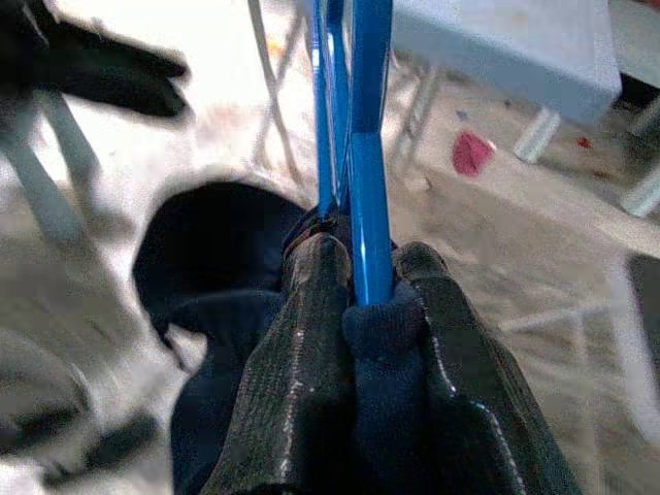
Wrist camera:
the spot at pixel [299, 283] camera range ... 7.2 centimetres.
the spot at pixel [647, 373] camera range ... 59.5 centimetres.
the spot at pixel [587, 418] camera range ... 92.6 centimetres.
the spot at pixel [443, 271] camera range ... 7.9 centimetres.
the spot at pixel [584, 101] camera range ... 42.5 centimetres.
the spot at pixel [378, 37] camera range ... 6.9 centimetres.
